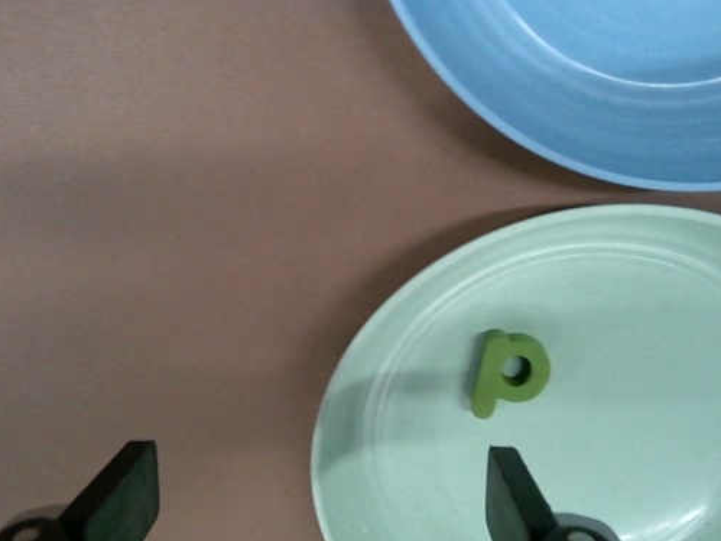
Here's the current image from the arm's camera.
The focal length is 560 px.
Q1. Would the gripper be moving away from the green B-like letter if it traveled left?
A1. yes

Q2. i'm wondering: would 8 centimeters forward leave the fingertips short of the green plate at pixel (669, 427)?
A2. no

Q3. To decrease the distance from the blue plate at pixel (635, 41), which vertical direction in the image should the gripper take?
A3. up

